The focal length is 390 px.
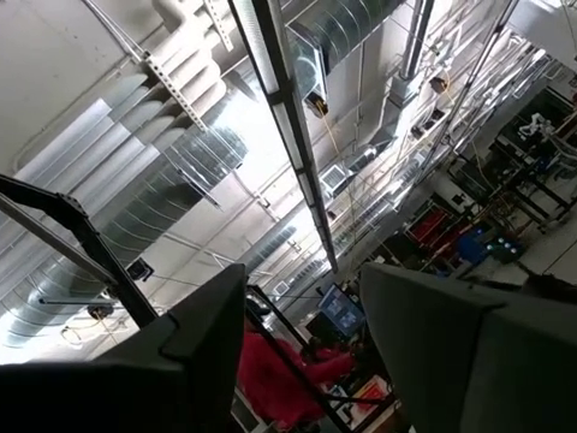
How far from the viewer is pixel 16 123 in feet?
6.31

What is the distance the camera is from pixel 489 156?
5.43 meters

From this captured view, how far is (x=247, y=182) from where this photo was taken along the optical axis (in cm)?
401.9

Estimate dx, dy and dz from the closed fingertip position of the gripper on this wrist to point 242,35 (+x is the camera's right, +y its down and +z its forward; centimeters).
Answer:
(-20.5, -79.1, 154.1)

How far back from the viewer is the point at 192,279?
187.58 inches

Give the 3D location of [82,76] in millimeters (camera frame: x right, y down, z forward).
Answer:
(-1100, -746, 2017)

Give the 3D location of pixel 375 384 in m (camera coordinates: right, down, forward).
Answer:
(0.517, 1.001, 2.352)

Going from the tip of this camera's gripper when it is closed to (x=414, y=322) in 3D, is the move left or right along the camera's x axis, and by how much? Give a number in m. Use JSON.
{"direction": "right", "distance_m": 0.019}

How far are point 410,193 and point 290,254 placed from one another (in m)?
1.85

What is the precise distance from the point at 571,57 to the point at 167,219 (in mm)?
4188

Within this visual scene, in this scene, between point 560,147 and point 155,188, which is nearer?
point 155,188

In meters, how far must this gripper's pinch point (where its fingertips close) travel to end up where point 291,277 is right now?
5.26

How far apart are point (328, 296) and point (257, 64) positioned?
2399 mm

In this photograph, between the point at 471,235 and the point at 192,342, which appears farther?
the point at 471,235

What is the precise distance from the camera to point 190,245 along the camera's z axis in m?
4.14

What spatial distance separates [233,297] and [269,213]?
484.7cm

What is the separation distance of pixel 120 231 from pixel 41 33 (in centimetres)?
139.5

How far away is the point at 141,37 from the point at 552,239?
5.13m

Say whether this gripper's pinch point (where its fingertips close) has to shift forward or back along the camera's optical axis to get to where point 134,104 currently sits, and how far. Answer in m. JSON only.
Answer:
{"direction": "forward", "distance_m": 1.804}

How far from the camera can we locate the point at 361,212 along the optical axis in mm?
5386

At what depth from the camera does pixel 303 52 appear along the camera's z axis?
2.72m

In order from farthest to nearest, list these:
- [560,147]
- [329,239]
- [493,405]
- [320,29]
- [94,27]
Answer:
[560,147] → [329,239] → [320,29] → [94,27] → [493,405]

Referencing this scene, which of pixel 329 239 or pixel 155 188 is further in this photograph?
pixel 329 239

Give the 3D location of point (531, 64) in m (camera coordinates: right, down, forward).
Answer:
(3.238, -2.026, 5.296)

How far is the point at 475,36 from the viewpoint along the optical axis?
4.95 meters

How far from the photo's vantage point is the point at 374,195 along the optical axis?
538.5cm

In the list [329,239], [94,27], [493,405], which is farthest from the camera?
[329,239]
